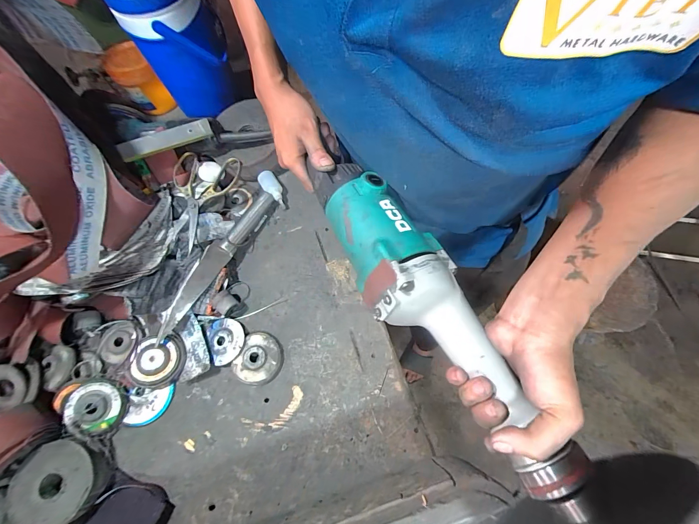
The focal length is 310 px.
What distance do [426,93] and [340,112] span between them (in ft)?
0.30

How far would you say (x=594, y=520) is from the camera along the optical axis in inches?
8.64

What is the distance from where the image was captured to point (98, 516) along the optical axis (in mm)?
420

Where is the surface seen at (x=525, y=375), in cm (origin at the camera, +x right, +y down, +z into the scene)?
(14.4, 9.2, 25.0)

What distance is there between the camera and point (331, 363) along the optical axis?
1.649 ft

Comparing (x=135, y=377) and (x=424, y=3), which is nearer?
(x=424, y=3)

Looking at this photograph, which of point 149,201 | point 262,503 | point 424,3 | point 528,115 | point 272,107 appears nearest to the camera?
point 424,3

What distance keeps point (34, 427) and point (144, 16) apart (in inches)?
24.88

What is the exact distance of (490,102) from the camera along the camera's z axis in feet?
0.61

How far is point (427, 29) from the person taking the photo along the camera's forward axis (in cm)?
15.8

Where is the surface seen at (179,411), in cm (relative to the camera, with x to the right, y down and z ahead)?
(-26.7, 23.6, 48.2)

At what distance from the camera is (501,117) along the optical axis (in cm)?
19.5

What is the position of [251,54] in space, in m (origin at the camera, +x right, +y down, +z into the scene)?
(-0.126, -0.267, 0.393)

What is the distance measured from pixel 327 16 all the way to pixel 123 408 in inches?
22.69

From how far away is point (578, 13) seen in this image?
0.448 feet

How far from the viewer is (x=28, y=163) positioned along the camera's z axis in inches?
15.39

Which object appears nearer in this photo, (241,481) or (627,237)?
(627,237)

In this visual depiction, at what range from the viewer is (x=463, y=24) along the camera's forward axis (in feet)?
0.49

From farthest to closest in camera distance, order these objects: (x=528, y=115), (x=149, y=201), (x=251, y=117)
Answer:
(x=251, y=117)
(x=149, y=201)
(x=528, y=115)

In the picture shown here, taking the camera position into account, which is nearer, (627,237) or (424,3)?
(424,3)

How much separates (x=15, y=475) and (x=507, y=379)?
62.4 cm

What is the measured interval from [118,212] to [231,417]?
37.5cm

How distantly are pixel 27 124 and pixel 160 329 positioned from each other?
0.35 meters
